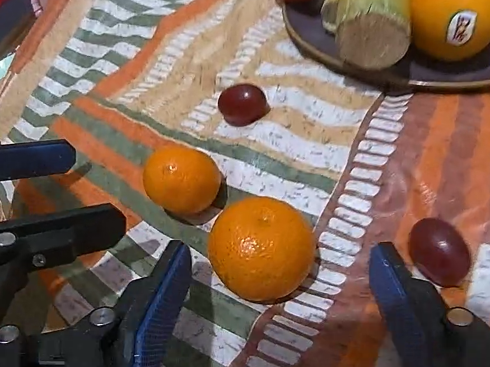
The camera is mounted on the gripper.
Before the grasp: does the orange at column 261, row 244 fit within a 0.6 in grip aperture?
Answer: no
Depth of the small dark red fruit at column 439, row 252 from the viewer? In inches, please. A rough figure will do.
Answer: The small dark red fruit at column 439, row 252 is at a depth of 4 in.
